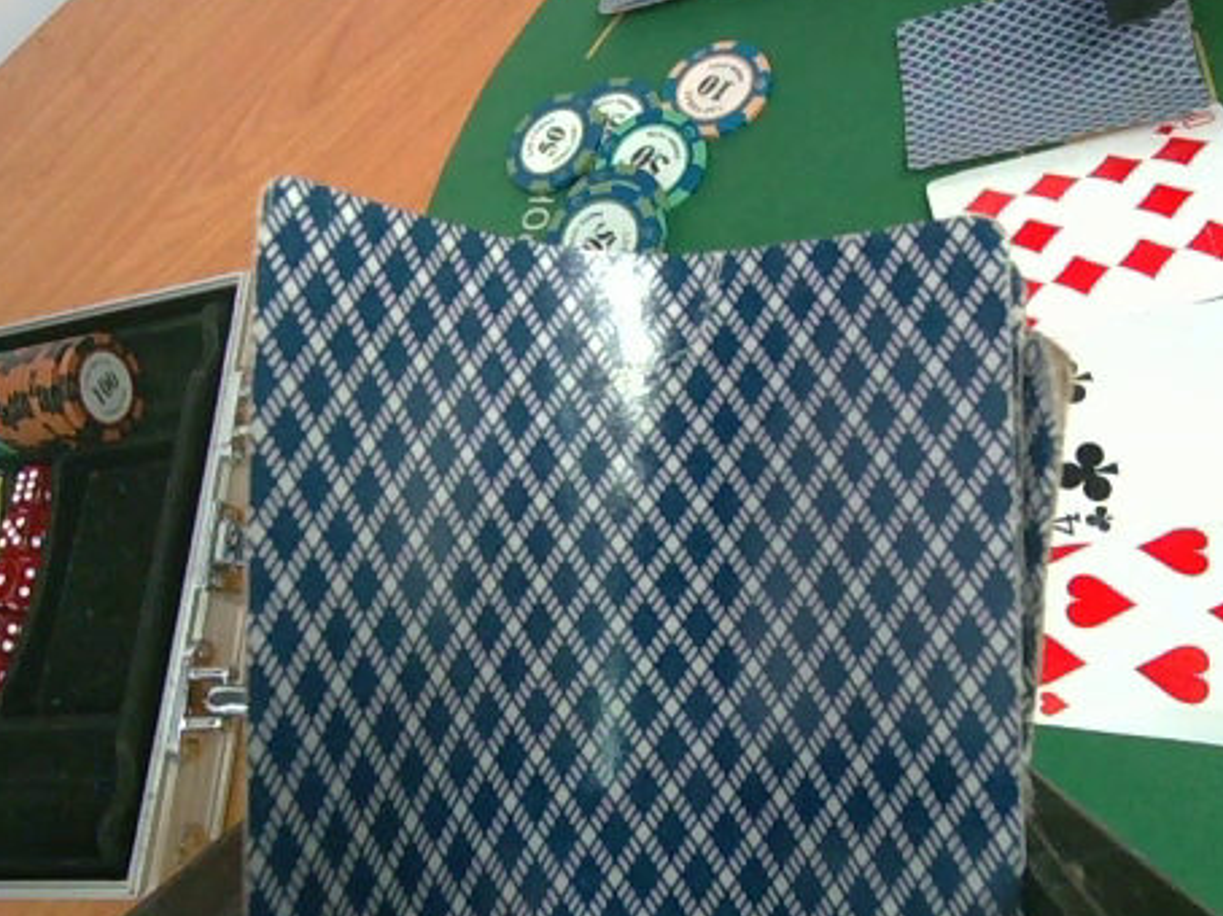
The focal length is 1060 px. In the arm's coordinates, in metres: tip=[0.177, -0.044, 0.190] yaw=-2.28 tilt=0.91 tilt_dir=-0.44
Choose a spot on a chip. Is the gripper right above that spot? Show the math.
Chip: at (723, 82)
Going straight down, the gripper lands at: (660, 801)
Error right in the image ≈ -0.039 m, after correcting for the viewing angle (in raw pixels, the point is right of the landing spot)
Error up in the image ≈ 0.251 m
Image right, in the arm's axes = (cos(yaw), sin(yaw)) = (cos(-2.28), sin(-2.28)) = (-0.651, -0.759)
Image up, in the arm's axes = (-sin(yaw), cos(yaw)) = (0.759, -0.651)
Move = error right * image right + error up * image up = -0.039 * (-0.651, -0.759) + 0.251 * (0.759, -0.651) = (0.216, -0.134) m
Goal = tip + move = (0.177, -0.044) + (0.216, -0.134) = (0.393, -0.178) m
Length of the move = sqrt(0.216^2 + (-0.134)^2) = 0.254 m
Lined up (within 0.02 m)? 0.254 >= 0.02, so no
